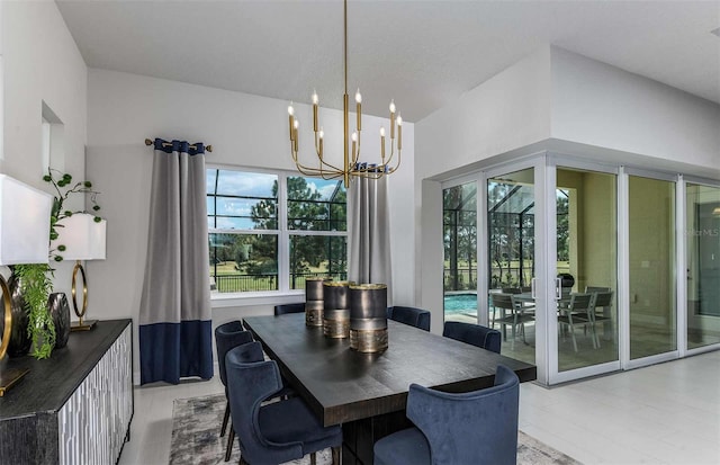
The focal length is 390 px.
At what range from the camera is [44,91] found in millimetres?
2547

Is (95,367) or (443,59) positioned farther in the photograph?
(443,59)

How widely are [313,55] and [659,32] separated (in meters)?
2.78

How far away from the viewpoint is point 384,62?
3.56 m

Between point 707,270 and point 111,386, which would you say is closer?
point 111,386

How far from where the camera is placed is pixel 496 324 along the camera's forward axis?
4266 mm

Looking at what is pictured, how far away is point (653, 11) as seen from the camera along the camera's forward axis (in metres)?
2.78

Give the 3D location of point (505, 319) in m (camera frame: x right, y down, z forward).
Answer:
(1.56, 0.93, 4.18)

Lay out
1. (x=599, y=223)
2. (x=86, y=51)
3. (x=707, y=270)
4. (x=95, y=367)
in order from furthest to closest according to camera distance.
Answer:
(x=707, y=270) > (x=599, y=223) > (x=86, y=51) > (x=95, y=367)

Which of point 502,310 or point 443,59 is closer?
point 443,59

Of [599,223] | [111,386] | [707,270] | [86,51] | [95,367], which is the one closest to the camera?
[95,367]

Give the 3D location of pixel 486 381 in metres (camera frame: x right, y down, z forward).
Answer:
(0.57, 0.66, 1.74)

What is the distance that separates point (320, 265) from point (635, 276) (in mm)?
3609

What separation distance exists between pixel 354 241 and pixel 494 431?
140 inches

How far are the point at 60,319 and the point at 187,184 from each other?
224 centimetres

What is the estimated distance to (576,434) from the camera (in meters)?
2.76

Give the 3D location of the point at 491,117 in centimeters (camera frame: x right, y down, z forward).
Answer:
(129, -113, 383)

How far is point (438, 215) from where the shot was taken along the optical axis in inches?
202

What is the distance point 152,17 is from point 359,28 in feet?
5.10

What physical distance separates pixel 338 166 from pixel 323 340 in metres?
3.00

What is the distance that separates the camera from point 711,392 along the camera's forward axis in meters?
3.57

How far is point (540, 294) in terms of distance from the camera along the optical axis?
145 inches

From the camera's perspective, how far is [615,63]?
11.7 ft
